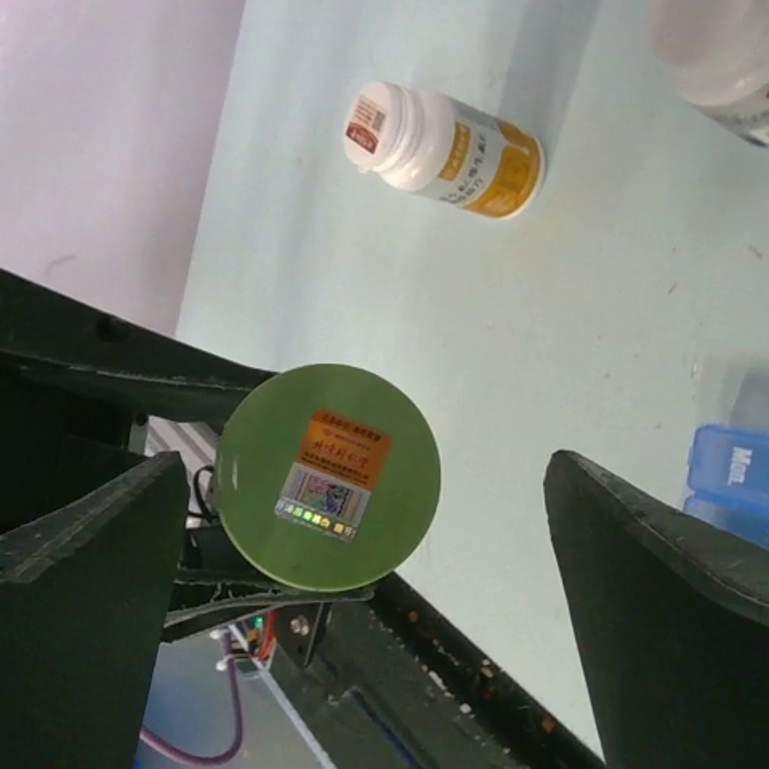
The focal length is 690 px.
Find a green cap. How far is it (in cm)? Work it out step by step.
Location: (329, 478)
Endpoints: (328, 364), (328, 590)
Apparent size = 590 - 364 = 226 px
True size: about 4.8 cm
Distance from the camera = focal length * true size / apparent size = 690 * 4.8 / 226 = 14.7 cm
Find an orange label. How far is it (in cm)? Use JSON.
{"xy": [457, 151], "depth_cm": 32.9}
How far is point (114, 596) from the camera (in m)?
0.11
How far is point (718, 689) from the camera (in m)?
0.08
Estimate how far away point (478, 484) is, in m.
0.40
